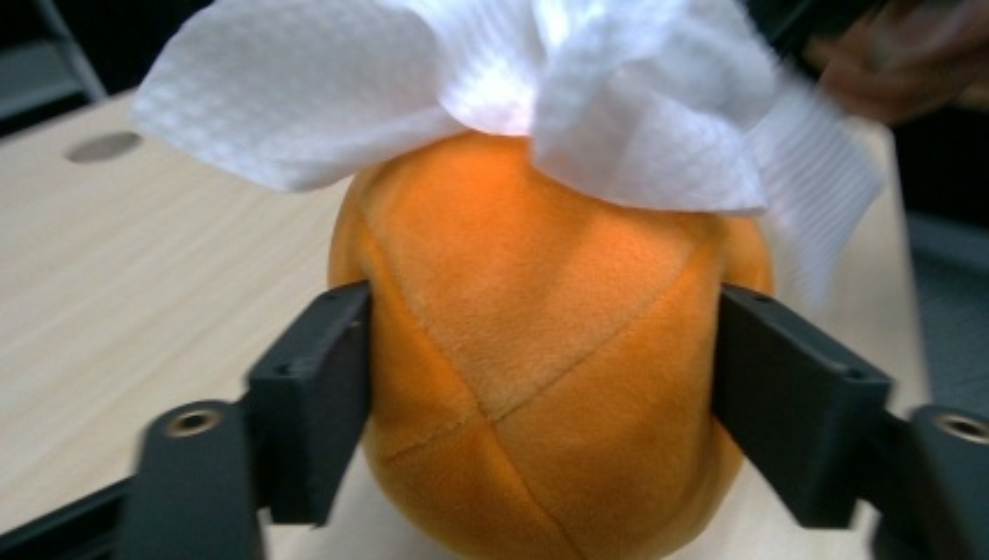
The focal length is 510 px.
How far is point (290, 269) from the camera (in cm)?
25.9
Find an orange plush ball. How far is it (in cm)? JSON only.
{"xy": [551, 449], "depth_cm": 7.8}
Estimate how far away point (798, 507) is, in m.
0.07
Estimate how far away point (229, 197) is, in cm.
31.4
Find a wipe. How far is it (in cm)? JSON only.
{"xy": [299, 87], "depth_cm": 9.7}
